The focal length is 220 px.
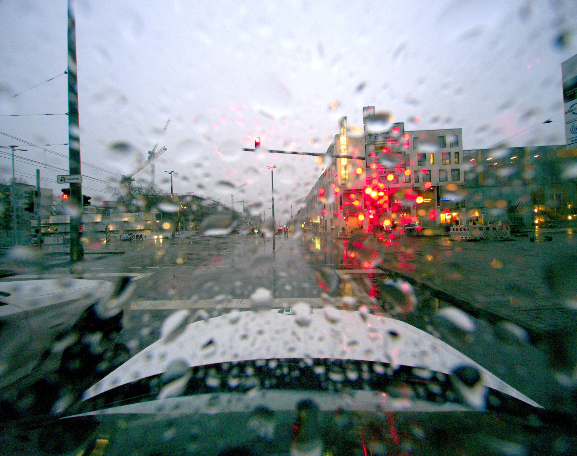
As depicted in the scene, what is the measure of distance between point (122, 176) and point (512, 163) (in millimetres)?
69263

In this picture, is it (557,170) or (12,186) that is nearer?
(12,186)

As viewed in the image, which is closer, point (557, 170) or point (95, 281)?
point (95, 281)

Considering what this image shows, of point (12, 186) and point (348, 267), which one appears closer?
point (348, 267)

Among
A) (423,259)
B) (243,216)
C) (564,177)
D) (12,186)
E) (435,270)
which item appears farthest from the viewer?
(564,177)

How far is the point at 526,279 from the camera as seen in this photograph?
16.7 feet

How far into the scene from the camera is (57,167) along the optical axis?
10550 millimetres

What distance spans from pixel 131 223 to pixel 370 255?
78135mm

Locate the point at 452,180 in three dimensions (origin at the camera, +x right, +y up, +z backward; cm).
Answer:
(3333, 956, -4496)

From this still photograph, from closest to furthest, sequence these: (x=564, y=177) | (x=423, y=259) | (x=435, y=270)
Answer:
(x=435, y=270) → (x=423, y=259) → (x=564, y=177)

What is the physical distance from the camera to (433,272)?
249 inches

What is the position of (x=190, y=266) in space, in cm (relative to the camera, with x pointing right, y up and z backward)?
(-410, -157, -864)

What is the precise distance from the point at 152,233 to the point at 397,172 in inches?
2850

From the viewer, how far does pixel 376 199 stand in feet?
160

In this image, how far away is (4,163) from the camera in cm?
937

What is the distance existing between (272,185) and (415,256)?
39565 mm

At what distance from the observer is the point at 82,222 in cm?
1103

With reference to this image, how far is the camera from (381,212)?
1939 inches

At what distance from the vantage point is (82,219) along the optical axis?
10959 millimetres

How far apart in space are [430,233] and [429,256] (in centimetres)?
1753

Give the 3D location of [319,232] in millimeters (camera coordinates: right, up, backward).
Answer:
(6100, -1316, -47961)

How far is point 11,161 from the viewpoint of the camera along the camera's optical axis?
31.0ft

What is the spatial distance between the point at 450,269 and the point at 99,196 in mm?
16032
